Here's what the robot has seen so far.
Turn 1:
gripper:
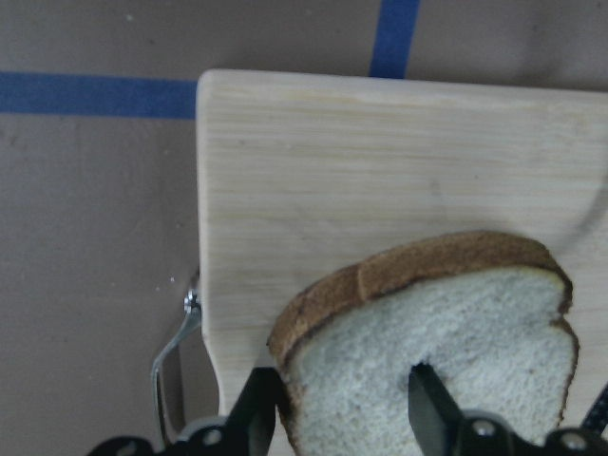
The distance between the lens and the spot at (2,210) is 4.6 in.
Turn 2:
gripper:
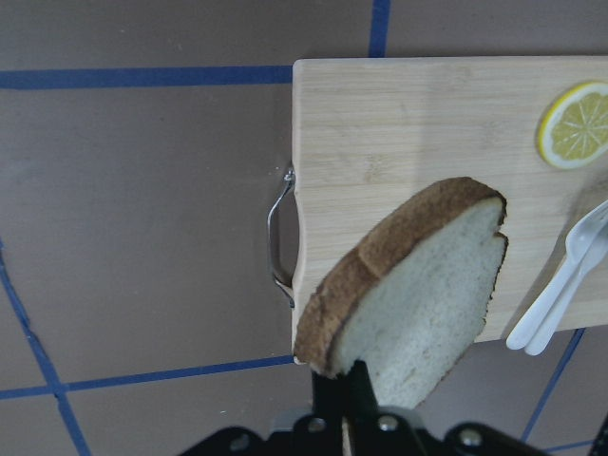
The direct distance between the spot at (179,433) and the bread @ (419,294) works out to 13.0 in.
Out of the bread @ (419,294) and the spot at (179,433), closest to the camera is the bread @ (419,294).
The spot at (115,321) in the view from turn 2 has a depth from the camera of 12.7 in.
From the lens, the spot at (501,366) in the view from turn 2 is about 17.3 in away.
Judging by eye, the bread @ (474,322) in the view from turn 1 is 5.2 in from the camera.
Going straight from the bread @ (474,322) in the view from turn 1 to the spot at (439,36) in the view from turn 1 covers 3.2 in.
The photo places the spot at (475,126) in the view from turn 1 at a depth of 4.5 in.
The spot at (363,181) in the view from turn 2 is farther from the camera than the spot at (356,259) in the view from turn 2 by 4.7 in.
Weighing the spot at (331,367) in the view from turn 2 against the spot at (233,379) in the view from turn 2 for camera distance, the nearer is the spot at (331,367) in the view from turn 2.
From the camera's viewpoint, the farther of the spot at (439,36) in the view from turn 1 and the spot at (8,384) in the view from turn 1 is the spot at (8,384) in the view from turn 1.
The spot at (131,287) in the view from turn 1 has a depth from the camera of 5.4 in.
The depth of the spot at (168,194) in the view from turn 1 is 4.9 in.
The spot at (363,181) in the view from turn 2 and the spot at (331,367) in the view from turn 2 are 6.1 in apart.
